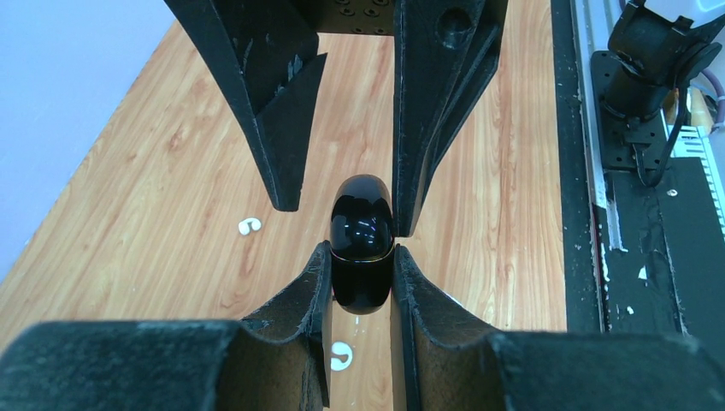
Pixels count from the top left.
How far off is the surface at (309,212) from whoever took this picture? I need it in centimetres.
47.6 centimetres from the camera.

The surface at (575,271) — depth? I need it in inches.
15.5 inches.

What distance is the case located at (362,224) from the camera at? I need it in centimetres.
Its depth is about 12.5 centimetres.

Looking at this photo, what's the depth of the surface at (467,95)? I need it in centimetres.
Somewhere near 14.0 centimetres.

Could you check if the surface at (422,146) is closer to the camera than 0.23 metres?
yes

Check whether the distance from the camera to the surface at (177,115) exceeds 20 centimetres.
yes

